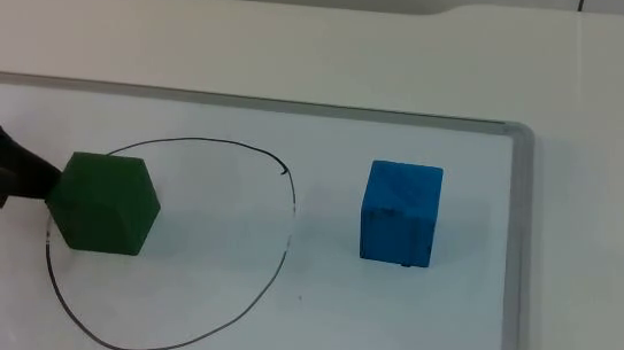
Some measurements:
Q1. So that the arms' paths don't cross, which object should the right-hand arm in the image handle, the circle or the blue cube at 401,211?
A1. the blue cube

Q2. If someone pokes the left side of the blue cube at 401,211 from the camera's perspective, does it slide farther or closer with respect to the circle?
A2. farther

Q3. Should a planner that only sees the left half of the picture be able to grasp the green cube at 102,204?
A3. yes

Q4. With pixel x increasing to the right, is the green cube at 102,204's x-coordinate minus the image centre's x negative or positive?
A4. negative

